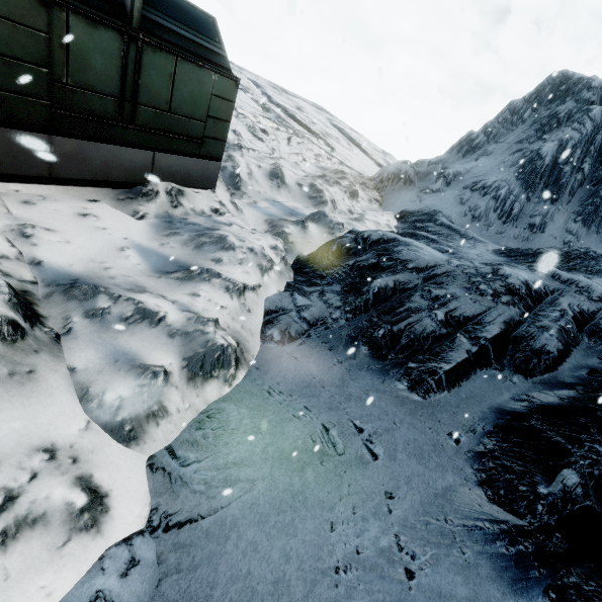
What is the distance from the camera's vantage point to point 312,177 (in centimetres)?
1360

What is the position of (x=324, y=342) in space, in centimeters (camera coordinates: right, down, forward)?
(39, 69, 542)

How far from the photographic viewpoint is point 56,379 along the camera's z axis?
3.48 metres

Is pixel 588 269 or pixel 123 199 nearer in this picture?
pixel 123 199

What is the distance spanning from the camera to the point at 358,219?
42.0 feet

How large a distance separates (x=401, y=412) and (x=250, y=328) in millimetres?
2598

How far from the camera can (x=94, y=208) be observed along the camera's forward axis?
6037mm

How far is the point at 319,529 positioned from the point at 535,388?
4.04 metres

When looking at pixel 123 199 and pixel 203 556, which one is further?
pixel 123 199

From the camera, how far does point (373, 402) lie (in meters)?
4.58

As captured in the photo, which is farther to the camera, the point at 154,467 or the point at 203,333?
the point at 203,333

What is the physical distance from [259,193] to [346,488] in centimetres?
914

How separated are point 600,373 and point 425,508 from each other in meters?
4.12

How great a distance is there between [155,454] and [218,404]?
888 mm

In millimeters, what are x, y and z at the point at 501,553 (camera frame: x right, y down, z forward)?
(1962, 2471, 3176)

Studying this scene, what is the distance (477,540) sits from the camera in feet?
10.7

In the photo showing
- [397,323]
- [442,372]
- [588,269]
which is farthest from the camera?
[588,269]

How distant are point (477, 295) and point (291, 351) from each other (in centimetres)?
400

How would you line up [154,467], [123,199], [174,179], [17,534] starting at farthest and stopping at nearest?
[174,179]
[123,199]
[154,467]
[17,534]

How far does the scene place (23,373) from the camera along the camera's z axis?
3279 millimetres

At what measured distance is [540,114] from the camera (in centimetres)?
1925

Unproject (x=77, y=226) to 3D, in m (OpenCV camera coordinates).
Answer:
(-3.74, -1.26, 5.47)

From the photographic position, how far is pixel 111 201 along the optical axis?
21.0 feet
